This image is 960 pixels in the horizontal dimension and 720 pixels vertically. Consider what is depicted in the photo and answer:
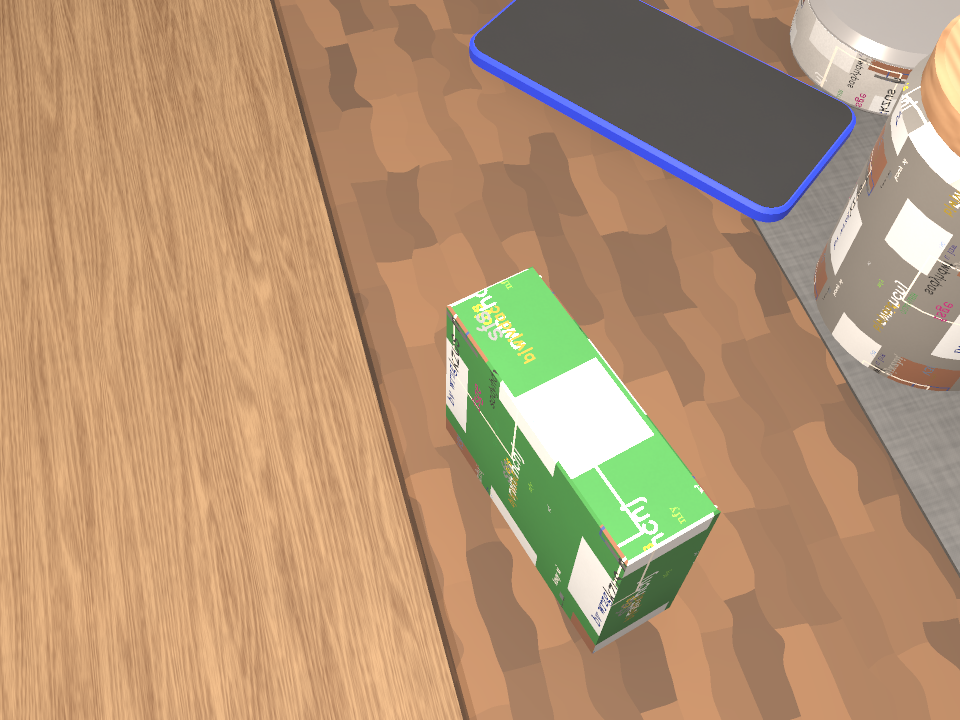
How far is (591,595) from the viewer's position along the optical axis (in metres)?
0.304

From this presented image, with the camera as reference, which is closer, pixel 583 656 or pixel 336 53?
pixel 583 656

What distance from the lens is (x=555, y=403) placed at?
0.290 meters

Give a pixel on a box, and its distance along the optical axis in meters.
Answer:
(570, 458), 0.281 meters

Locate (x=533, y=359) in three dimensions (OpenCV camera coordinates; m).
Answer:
(0.015, 0.000, 0.298)

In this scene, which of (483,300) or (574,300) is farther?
(574,300)

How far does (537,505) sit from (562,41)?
238 mm

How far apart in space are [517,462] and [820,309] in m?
0.148

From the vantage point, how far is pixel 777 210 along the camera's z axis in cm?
41.7

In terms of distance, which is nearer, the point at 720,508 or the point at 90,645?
the point at 720,508

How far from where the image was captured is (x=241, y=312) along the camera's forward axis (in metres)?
1.241

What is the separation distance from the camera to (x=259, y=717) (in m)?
0.997

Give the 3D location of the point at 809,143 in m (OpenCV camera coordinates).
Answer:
(0.136, -0.089, 0.436)

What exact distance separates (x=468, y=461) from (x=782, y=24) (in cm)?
27.0

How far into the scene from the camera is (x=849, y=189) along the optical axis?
434 mm

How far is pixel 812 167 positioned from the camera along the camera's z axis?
429mm

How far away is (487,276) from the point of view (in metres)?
0.407

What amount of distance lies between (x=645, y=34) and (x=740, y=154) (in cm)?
7.8
